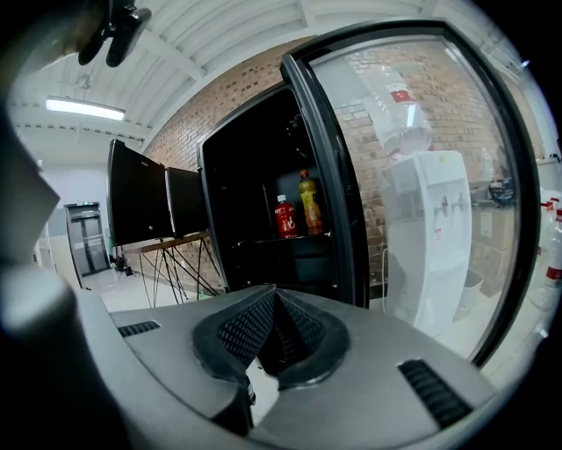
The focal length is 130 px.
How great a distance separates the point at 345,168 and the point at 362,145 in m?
0.800

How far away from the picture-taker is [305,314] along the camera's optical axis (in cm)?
7.3

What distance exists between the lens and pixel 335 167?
15.8 cm

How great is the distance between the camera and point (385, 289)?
2.107 feet

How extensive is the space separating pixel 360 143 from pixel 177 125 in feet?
6.929

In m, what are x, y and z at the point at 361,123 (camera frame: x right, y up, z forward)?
(0.527, 0.635, 0.672)

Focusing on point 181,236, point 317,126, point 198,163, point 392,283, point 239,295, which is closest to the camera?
point 239,295

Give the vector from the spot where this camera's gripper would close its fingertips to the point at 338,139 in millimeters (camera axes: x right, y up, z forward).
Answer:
(88, 167, 54)

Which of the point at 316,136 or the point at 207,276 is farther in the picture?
the point at 207,276

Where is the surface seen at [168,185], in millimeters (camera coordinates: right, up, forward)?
(-772, 239, 736)

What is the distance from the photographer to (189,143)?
3.967 ft

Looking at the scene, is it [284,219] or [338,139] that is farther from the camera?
[284,219]

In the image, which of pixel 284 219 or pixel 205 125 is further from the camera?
pixel 205 125

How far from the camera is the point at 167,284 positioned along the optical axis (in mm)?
1765

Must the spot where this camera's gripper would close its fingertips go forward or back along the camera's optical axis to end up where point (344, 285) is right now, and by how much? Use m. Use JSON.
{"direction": "forward", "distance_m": 0.063}

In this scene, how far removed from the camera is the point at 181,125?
1.244 meters

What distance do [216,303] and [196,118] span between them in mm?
1865

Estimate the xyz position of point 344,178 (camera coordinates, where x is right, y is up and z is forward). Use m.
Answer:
(0.084, 0.055, 0.160)

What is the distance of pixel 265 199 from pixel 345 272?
0.521 metres

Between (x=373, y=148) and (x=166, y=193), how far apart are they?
1394mm

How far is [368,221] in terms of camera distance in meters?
0.742

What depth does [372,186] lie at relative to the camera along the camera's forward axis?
71.0cm

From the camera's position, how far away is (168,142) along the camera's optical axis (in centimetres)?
138.5

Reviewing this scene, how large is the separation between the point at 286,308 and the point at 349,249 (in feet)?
0.375

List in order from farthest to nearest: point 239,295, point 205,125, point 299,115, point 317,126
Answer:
point 205,125
point 299,115
point 317,126
point 239,295

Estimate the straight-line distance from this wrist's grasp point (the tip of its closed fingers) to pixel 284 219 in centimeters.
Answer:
36.1

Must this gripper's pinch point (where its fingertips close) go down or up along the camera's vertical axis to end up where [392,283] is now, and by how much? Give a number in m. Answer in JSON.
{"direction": "down", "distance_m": 0.280}
